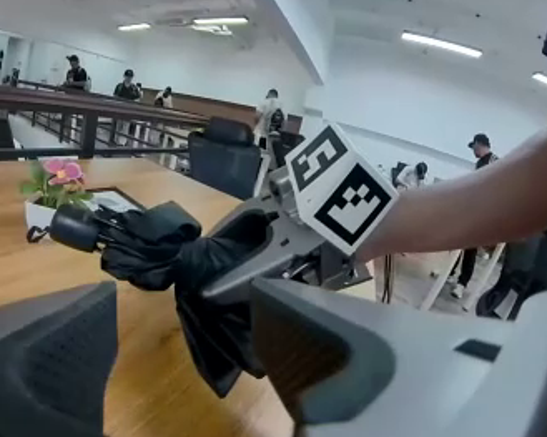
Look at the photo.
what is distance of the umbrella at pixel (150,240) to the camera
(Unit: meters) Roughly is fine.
0.20

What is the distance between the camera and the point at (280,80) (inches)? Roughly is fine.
184

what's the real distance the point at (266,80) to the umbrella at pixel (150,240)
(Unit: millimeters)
5286

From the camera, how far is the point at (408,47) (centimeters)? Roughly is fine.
410

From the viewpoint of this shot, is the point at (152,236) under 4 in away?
no

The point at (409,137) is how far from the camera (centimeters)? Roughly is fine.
457

